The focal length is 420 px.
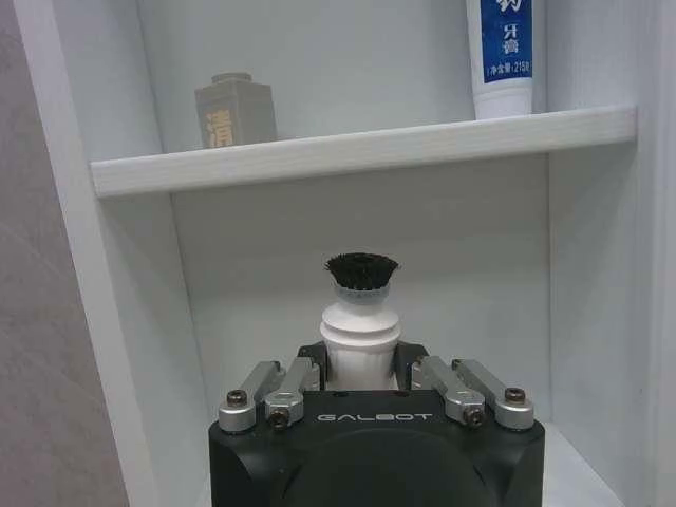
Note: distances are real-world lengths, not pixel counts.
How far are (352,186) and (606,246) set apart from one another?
15.5 cm

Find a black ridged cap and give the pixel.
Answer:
(361, 270)

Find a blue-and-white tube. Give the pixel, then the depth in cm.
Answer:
(504, 54), 22.7 cm

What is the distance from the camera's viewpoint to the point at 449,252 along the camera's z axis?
0.958ft

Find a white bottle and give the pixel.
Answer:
(359, 340)

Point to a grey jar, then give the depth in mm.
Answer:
(235,109), 226 mm

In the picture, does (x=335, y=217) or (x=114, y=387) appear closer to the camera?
(x=114, y=387)

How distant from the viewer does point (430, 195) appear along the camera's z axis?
0.284 m

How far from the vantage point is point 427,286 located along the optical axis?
296mm

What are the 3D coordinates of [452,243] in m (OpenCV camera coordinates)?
(0.079, -0.010, 0.291)

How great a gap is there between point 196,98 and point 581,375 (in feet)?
0.947

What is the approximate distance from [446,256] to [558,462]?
161 mm

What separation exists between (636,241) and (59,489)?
438mm

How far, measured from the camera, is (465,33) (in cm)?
25.5

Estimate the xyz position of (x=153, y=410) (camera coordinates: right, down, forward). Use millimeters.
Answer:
(-106, 87, 233)

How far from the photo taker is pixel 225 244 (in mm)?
290

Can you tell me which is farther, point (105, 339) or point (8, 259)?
point (8, 259)

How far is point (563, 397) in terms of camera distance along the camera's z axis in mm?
289

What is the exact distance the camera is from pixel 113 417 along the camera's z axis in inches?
8.37

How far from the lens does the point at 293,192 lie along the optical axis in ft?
0.932
